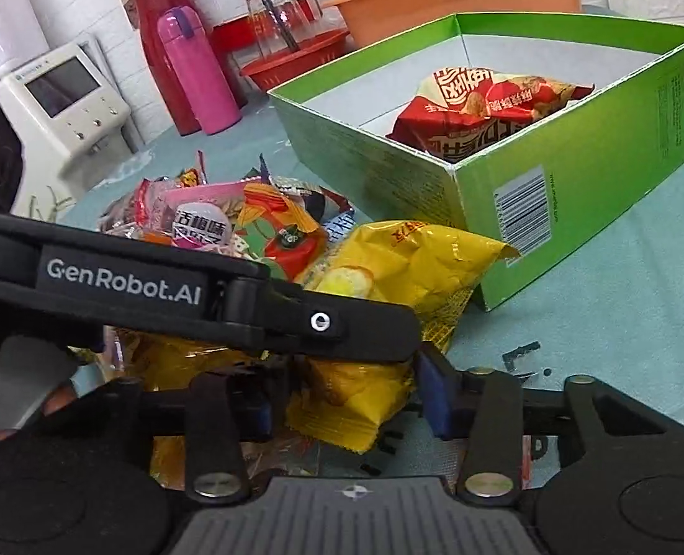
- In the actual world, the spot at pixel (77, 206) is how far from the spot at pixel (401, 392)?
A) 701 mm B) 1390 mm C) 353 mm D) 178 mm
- A) 701 mm
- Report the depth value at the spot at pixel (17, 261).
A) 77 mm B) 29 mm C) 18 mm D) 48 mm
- A) 77 mm
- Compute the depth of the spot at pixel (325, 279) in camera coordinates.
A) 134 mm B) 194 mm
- A) 134 mm
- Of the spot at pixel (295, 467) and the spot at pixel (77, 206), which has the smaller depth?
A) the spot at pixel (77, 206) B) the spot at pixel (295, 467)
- B) the spot at pixel (295, 467)
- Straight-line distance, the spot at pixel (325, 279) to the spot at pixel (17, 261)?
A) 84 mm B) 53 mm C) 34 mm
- A) 84 mm
